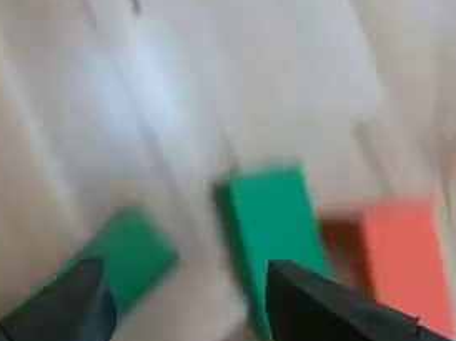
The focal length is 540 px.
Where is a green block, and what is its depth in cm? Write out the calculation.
Pixel: (263, 202)
Opposite edges: (235, 264), (320, 239)
Size in pixels = sqrt((320 - 235)^2 + (264 - 239)^2) = 89 px
Real size ≈ 3.1 cm
Distance from the camera = focal length * real size / size in pixels = 540 * 3.1 / 89 = 18.8 cm
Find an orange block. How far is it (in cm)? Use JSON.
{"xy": [381, 237], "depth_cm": 18.3}
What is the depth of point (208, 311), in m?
0.191
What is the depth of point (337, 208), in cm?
21.2
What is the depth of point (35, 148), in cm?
18.9
